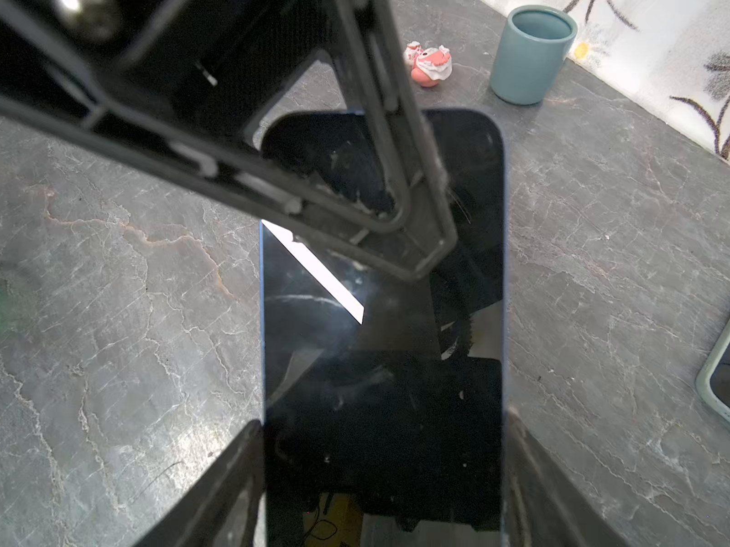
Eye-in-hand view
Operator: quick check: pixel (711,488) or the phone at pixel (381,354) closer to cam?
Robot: the phone at pixel (381,354)
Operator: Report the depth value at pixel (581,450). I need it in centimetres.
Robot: ~21.4 cm
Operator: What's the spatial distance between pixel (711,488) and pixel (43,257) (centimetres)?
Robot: ~55.7 cm
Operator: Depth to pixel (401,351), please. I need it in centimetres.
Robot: ~9.0 cm
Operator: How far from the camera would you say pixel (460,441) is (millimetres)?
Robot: ~90 mm
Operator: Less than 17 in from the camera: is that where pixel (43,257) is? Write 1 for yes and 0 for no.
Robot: 1
